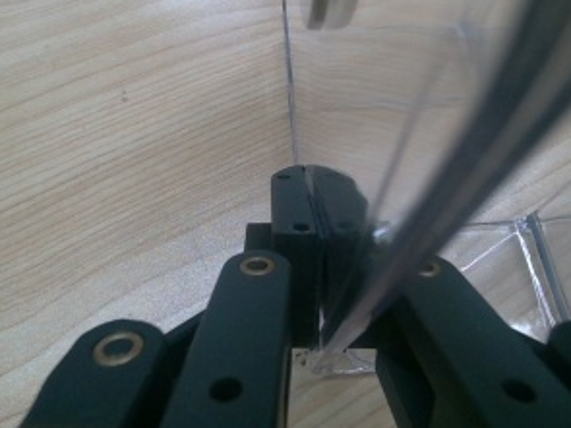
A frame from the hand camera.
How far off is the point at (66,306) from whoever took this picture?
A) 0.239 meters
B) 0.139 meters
B) 0.139 meters
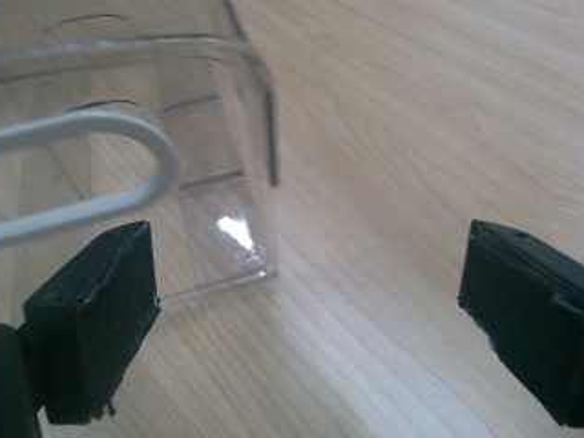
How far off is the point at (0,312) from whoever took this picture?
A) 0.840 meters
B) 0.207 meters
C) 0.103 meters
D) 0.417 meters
B) 0.207 meters
